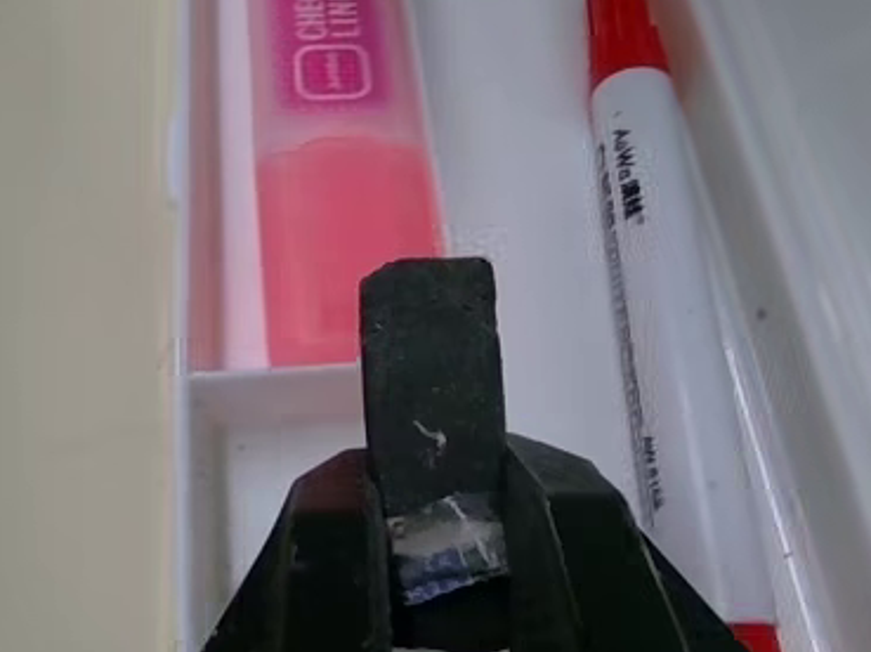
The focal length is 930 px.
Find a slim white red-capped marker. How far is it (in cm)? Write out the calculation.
Position in the image: (695, 499)
Edges: (620, 330), (715, 312)
Size in pixels = sqrt((715 - 620)^2 + (330 - 312)^2) = 97 px
True size ≈ 1.4 cm
Distance = focal length * true size / size in pixels = 930 * 1.4 / 97 = 13.4 cm
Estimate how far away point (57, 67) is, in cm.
16.6
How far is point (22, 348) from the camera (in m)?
0.14
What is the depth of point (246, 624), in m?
0.07
